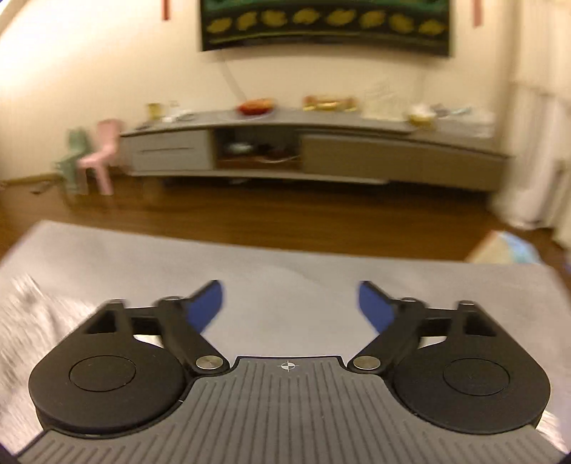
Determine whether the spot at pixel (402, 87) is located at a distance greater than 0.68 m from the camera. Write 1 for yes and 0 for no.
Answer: 1
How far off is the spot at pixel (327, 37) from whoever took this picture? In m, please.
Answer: 1.065
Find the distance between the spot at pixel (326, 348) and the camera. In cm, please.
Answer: 23.2
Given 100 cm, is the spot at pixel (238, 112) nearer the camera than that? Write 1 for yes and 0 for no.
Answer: 0
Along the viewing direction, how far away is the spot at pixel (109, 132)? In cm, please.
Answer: 151.6
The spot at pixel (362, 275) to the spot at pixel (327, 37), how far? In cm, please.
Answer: 126.7
